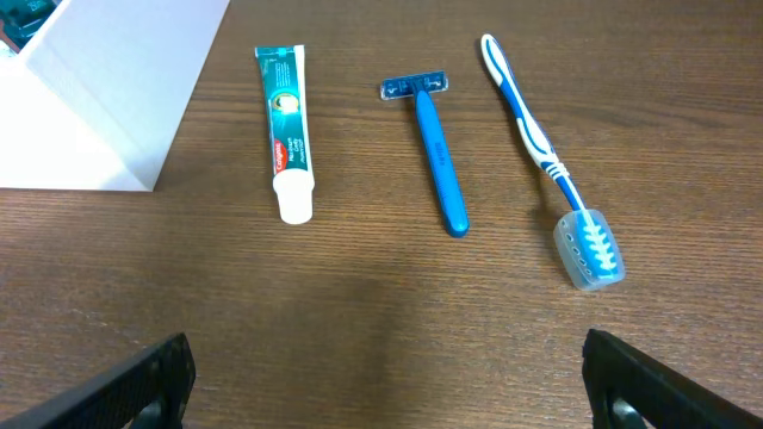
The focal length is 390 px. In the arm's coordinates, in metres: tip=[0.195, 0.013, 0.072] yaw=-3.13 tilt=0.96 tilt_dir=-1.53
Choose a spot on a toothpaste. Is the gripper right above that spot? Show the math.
Toothpaste: pixel (281, 58)
Spot straight below the gripper: (385, 392)
Offset right in the image ~ -0.070 m
Offset up in the image ~ 0.206 m
Image right, in the arm's axes = (cos(yaw), sin(yaw)) = (cos(-3.13), sin(-3.13)) = (-1.000, -0.012)
Image up, in the arm's axes = (-sin(yaw), cos(yaw)) = (0.012, -1.000)
Move = offset right * image right + offset up * image up = -0.070 * (-1.000, -0.012) + 0.206 * (0.012, -1.000) = (0.072, -0.205) m
Target = tip + move = (0.195, 0.013) + (0.072, -0.205) = (0.267, -0.192) m
Length of the move = sqrt(0.072**2 + (-0.205)**2) = 0.217 m
Lined up (within 0.02 m)? 0.217 >= 0.02, so no
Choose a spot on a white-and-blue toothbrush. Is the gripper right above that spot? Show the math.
White-and-blue toothbrush: pixel (587, 244)
Spot straight below the gripper: (385, 392)
Offset right in the image ~ 0.092 m
Offset up in the image ~ 0.059 m
Image right, in the arm's axes = (cos(yaw), sin(yaw)) = (cos(-3.13), sin(-3.13)) = (-1.000, -0.012)
Image up, in the arm's axes = (-sin(yaw), cos(yaw)) = (0.012, -1.000)
Move = offset right * image right + offset up * image up = 0.092 * (-1.000, -0.012) + 0.059 * (0.012, -1.000) = (-0.091, -0.060) m
Target = tip + move = (0.195, 0.013) + (-0.091, -0.060) = (0.104, -0.047) m
Length of the move = sqrt((-0.091)**2 + (-0.060)**2) = 0.109 m
Lined up (within 0.02 m)? 0.109 >= 0.02, so no
